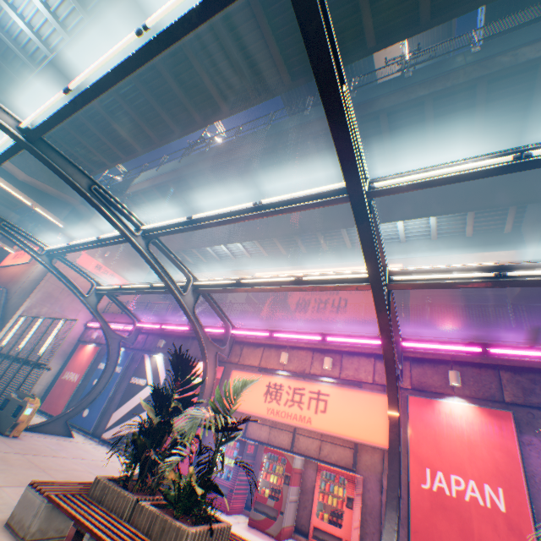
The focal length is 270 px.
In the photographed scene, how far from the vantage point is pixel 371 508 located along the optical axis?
7836mm

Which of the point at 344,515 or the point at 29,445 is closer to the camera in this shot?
the point at 344,515

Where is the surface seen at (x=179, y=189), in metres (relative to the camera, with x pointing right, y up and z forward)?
(-6.63, 5.89, 19.75)

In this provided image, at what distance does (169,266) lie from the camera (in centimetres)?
2806

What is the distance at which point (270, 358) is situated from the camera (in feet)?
39.5

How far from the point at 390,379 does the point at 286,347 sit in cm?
517

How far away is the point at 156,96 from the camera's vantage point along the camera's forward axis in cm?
1420

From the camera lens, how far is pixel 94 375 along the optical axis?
660 inches

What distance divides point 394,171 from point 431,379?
10.4 m

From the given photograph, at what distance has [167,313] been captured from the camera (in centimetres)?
1798

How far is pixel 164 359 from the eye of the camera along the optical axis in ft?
48.6

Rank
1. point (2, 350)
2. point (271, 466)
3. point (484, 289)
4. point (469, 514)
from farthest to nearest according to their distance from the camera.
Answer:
1. point (484, 289)
2. point (2, 350)
3. point (271, 466)
4. point (469, 514)

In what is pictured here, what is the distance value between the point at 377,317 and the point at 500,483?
17.3 feet

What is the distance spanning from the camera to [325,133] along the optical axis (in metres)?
13.8

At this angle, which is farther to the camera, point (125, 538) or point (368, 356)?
point (368, 356)

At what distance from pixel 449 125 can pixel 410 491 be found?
13.9 meters

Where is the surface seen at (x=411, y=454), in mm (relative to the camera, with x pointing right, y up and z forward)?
(4167, -5443, 8008)

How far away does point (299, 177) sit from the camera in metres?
16.0

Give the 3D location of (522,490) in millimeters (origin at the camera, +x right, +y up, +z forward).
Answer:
(6235, -5441, 6684)

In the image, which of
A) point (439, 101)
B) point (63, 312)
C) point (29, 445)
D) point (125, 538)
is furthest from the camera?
point (63, 312)

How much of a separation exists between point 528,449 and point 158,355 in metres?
15.4

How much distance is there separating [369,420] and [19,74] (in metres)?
24.0

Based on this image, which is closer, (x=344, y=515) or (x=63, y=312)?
(x=344, y=515)
